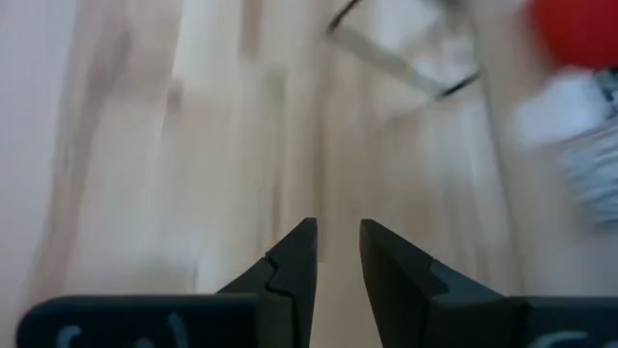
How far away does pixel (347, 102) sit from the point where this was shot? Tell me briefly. About 30.6 cm.
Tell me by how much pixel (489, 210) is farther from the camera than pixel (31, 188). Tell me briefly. 26.4 cm more distance.
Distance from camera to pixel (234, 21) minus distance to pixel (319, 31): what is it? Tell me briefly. Estimated -5.8 cm.
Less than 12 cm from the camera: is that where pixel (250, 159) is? no
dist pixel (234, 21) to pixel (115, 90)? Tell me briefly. Somewhere around 11.3 cm.
